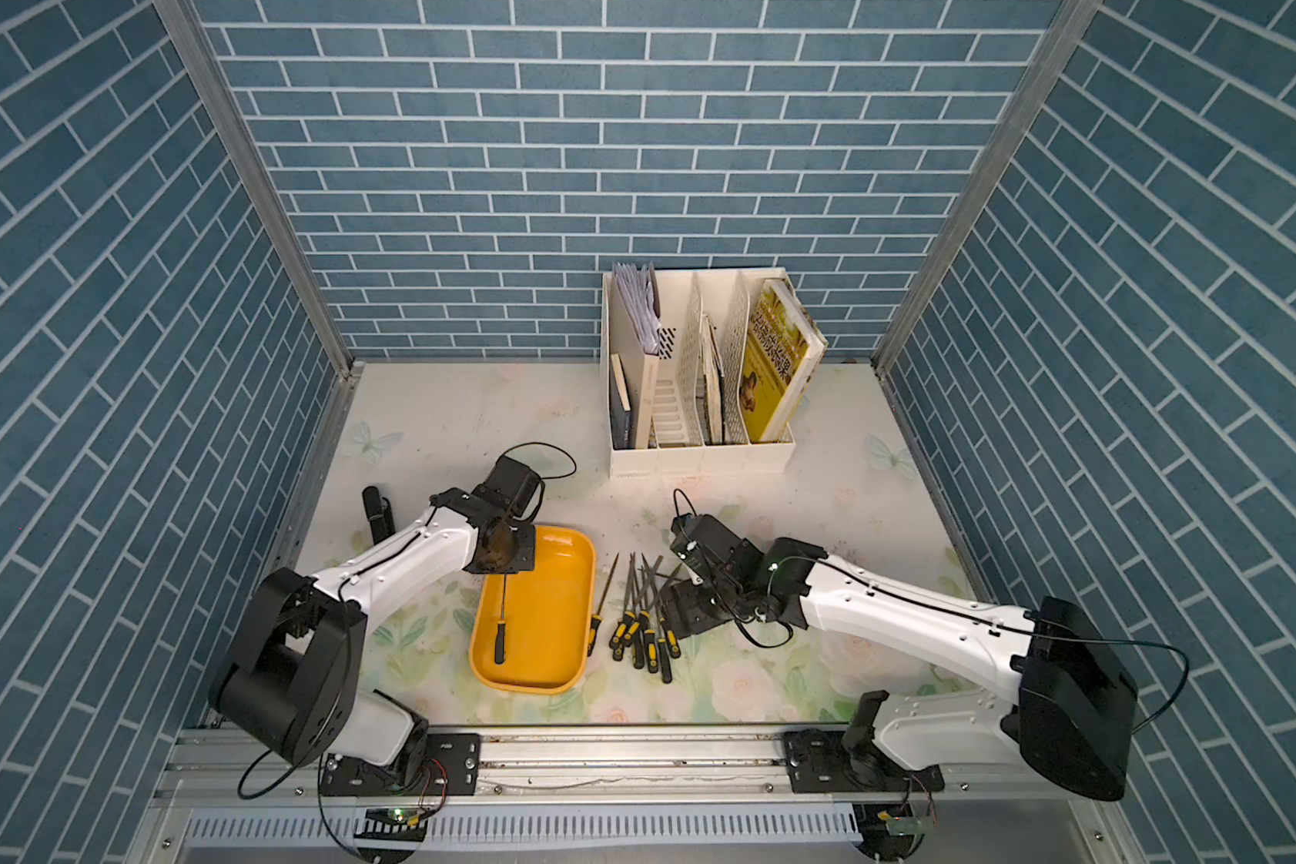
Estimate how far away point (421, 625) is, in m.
0.874
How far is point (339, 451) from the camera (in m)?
1.086
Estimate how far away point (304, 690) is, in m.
0.443
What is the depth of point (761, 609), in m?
0.586
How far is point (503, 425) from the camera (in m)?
1.129
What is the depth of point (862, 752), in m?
0.660
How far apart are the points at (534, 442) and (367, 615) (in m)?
0.341
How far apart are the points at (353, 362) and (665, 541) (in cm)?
79.1
